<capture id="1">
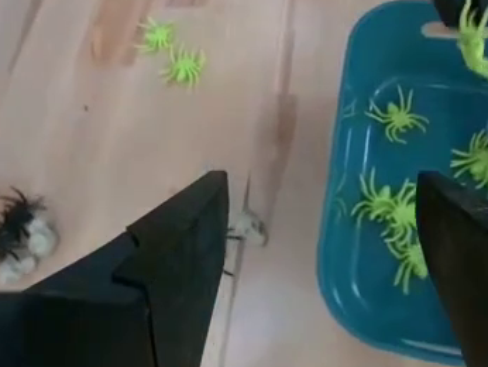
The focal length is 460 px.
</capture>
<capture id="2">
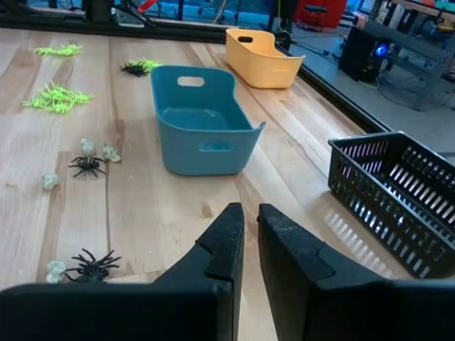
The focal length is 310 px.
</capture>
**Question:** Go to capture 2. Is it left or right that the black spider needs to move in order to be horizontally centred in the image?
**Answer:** right

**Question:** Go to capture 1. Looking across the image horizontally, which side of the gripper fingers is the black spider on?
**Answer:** left

